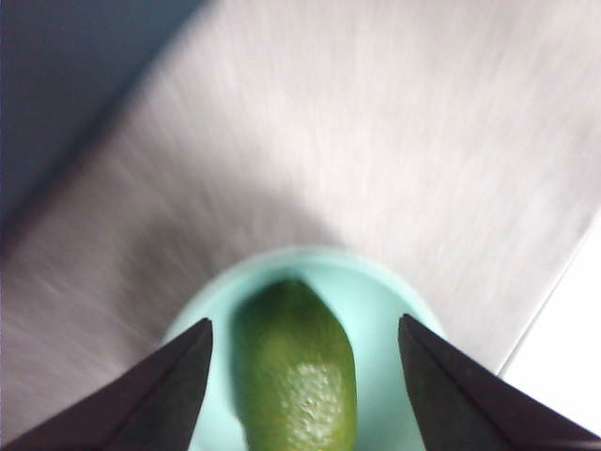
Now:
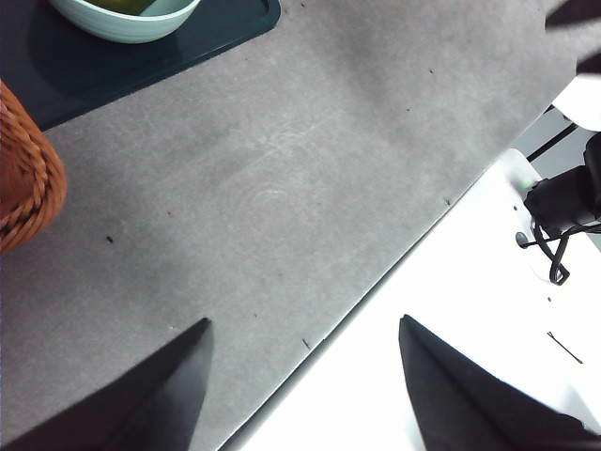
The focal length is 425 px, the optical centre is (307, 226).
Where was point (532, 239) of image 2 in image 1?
out of view
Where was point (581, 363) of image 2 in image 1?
out of view
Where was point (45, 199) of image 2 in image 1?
out of view
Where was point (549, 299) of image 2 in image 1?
out of view
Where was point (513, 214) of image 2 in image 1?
out of view
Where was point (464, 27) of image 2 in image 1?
out of view
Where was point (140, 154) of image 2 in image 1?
[47, 347]
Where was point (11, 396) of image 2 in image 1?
out of view
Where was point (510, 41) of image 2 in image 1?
out of view
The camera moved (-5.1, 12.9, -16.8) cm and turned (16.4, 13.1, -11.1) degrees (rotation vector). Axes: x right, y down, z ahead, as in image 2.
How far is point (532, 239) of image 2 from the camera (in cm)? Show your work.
In image 1: out of view, so can't triangulate
Depth by eye ≈ 48.6 cm
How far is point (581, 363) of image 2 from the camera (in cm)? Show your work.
In image 1: out of view, so can't triangulate
Depth by eye ≈ 46.2 cm
